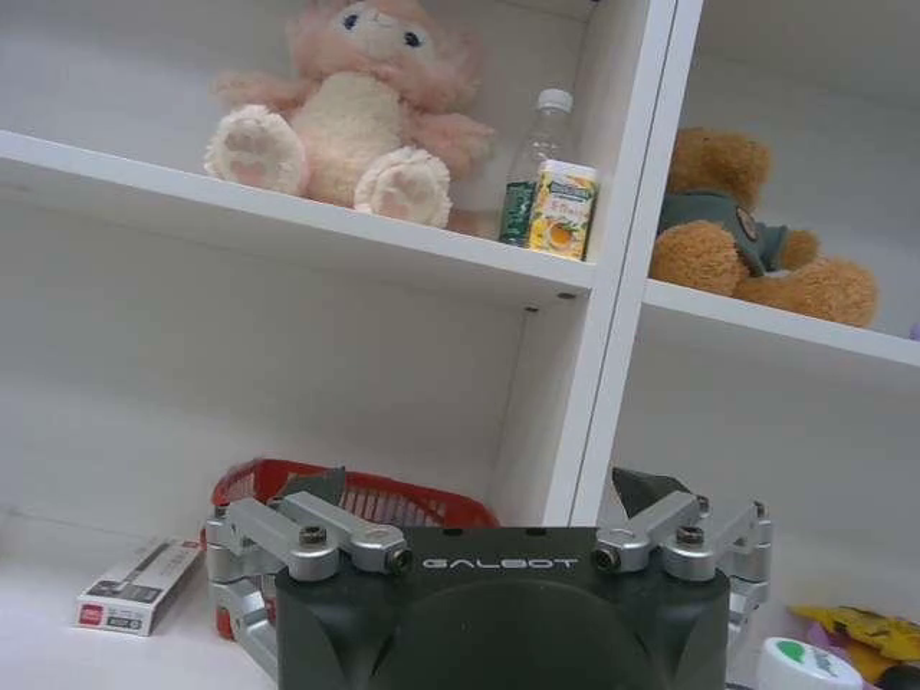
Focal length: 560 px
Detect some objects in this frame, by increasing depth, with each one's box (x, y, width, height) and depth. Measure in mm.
brown teddy bear: [651, 128, 226, 198], 419 mm
yellow drink carton: [528, 160, 70, 100], 431 mm
white small box: [75, 539, 126, 96], 436 mm
pink plush toy: [206, 0, 287, 227], 489 mm
clear plastic bottle: [499, 89, 75, 158], 522 mm
yellow snack bag: [792, 607, 128, 56], 563 mm
red plastic basket: [211, 459, 288, 179], 609 mm

